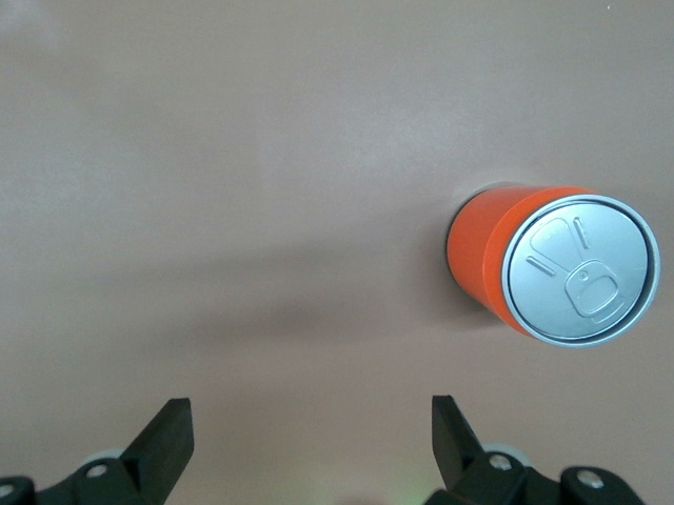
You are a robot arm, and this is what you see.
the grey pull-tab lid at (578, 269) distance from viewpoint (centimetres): 42.5
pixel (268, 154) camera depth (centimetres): 60.2
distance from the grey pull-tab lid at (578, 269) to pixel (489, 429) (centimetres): 36.8
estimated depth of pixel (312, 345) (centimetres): 65.0
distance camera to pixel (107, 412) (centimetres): 67.5
